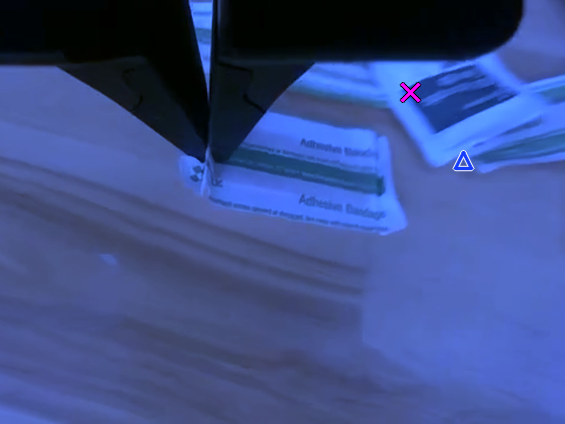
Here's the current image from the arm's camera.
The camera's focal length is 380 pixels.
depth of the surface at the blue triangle 139 mm
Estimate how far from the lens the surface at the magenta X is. 143 mm
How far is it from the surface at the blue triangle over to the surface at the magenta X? 31 mm
